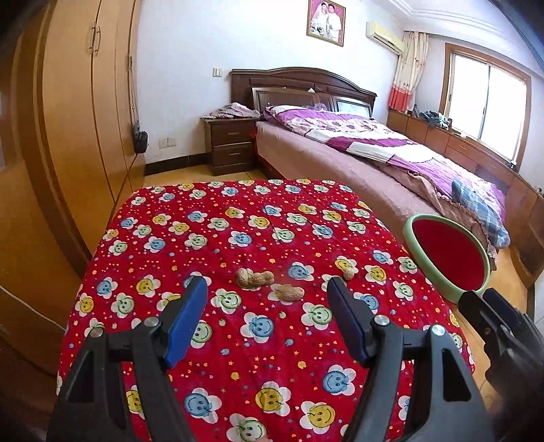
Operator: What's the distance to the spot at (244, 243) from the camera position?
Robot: Around 33 cm
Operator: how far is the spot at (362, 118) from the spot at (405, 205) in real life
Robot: Around 193 cm
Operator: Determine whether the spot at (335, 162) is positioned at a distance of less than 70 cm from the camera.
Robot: No
